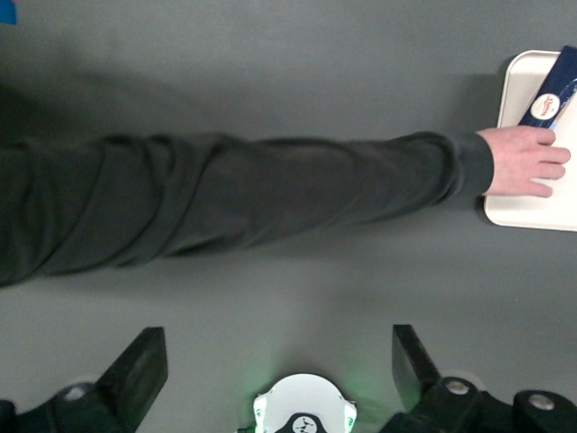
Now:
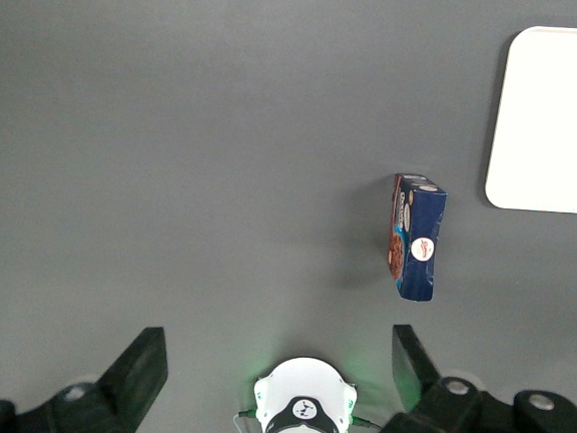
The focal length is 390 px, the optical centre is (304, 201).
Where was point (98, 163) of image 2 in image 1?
[97, 54]
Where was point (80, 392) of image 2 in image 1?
on the gripper
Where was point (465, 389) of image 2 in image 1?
on the gripper
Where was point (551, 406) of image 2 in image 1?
on the gripper
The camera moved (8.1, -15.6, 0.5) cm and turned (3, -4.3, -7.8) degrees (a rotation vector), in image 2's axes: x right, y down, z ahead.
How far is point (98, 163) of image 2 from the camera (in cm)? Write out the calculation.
In image 1: (97, 54)
Lens distortion: small
Corrected for the turn = (97, 54) rotated by (-3, 4.3, 7.8) degrees = (156, 58)
Disparity in y = 58 - 163 = -105 px
Pixels from centre = 58 - 201 = -143 px
Depth = (focal length * move down - pixels from centre * move ahead) / disparity = (390 * (-15.6) - (-143) * 0.5) / (-105) = (-6084 - (-71.5)) / (-105) = -6012.5 / (-105) = 57.3 cm
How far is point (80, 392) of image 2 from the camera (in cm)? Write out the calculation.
In image 1: it moves with the camera, so can't triangulate
Depth by eye ~ 10.4 cm
